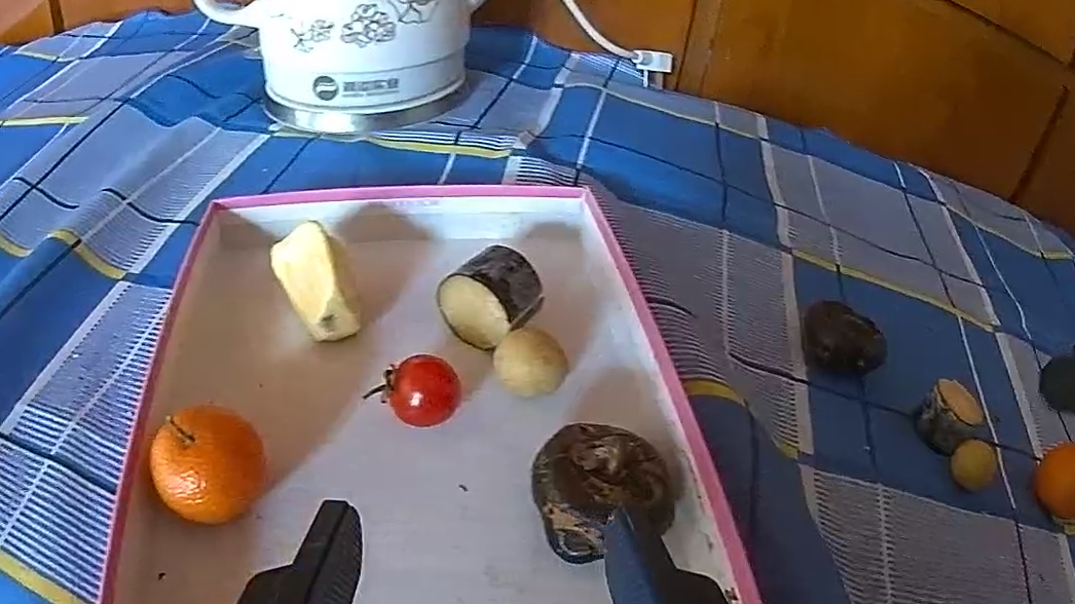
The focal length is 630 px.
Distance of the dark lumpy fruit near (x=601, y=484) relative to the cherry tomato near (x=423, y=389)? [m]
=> 0.070 m
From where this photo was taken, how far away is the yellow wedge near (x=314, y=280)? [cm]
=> 24.2 cm
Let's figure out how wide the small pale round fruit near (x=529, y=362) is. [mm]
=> 27 mm
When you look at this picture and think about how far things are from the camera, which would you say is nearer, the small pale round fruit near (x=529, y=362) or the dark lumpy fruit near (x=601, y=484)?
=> The dark lumpy fruit
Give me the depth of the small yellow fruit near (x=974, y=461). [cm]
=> 22.4 cm
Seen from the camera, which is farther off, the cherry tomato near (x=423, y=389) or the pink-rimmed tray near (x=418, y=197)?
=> The pink-rimmed tray
